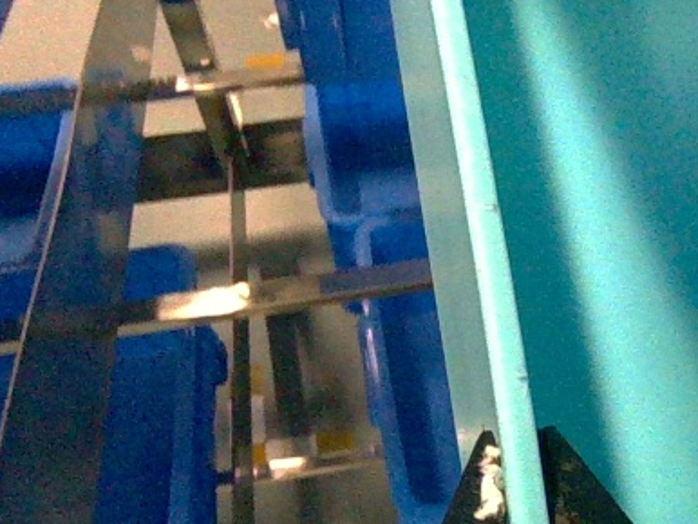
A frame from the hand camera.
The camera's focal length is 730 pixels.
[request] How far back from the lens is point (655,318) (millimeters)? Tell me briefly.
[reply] The range from the camera to point (655,318) is 174 mm.
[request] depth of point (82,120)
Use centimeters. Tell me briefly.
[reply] In camera coordinates, point (82,120) has a depth of 43.6 cm.
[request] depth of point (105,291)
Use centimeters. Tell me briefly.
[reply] Point (105,291) sits 42.4 cm from the camera.
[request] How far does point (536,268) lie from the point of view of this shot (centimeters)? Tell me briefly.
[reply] Point (536,268) is at a depth of 17.9 cm.
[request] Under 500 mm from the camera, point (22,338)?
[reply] Yes
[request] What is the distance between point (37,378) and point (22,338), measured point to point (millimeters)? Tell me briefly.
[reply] Point (37,378) and point (22,338) are 18 mm apart.
